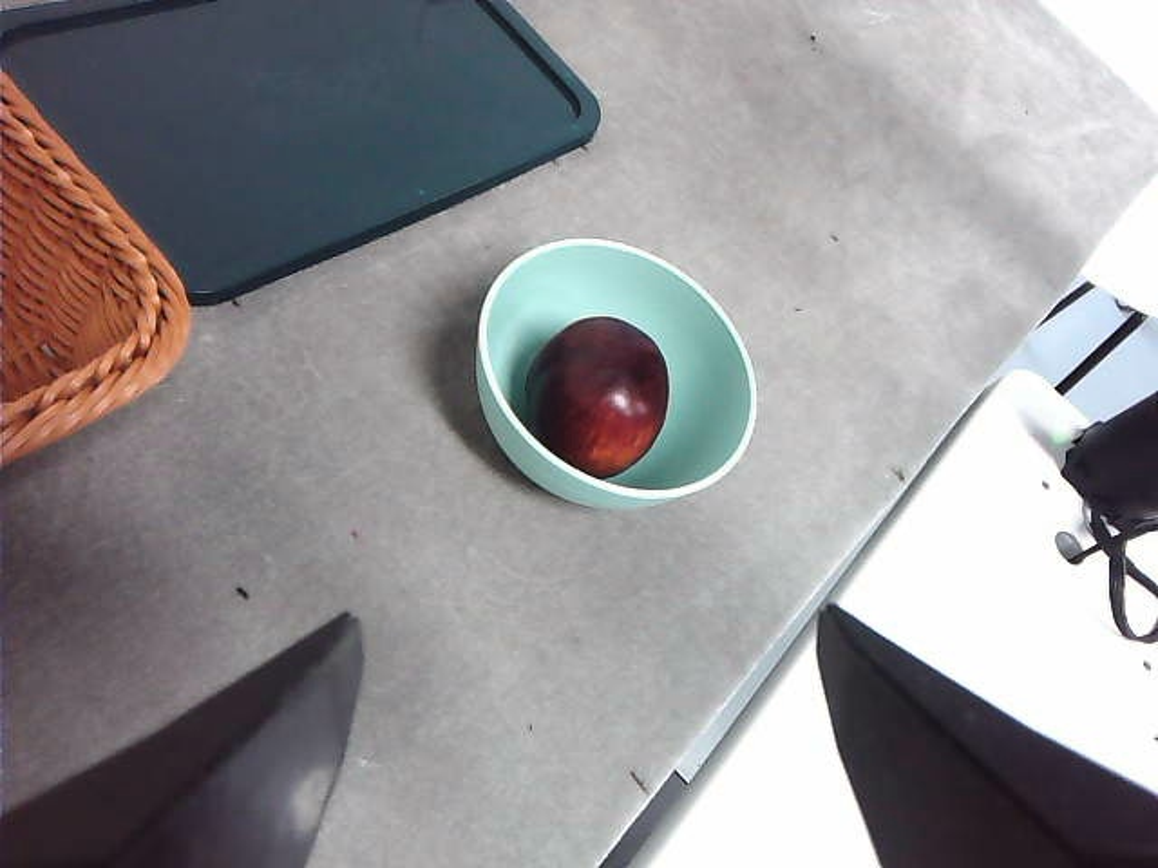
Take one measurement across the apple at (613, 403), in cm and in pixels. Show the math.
True size ≈ 5.9 cm
Edge pixels: (541, 349), (655, 435)
Size in pixels = √((655 - 541)² + (435 - 349)²) = 143 px
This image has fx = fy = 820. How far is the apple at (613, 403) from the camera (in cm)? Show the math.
Depth = focal length · true size / size in pixels = 820 · 5.9 / 143 = 33.8 cm
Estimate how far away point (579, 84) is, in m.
0.475
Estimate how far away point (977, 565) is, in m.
0.424
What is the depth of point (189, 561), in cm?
28.6
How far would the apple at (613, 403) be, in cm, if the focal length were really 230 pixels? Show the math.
Depth = focal length · true size / size in pixels = 230 · 5.9 / 143 = 9.5 cm
